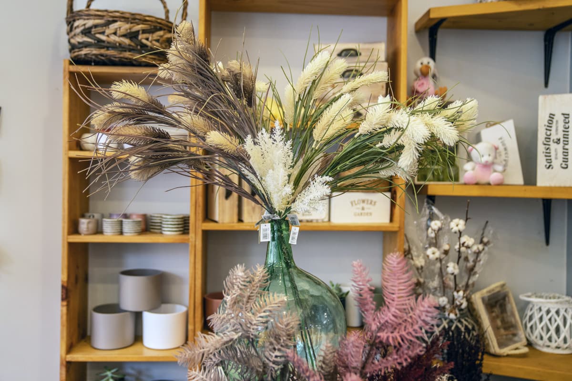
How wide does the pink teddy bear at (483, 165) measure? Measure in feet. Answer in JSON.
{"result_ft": 0.5}
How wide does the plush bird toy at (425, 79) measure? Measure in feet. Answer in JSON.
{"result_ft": 0.3}
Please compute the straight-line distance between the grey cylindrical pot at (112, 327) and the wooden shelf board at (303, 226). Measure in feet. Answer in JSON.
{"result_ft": 2.6}
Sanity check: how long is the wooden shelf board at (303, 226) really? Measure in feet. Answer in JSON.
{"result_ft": 2.3}
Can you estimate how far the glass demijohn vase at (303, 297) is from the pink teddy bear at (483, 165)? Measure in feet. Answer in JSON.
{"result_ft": 4.0}
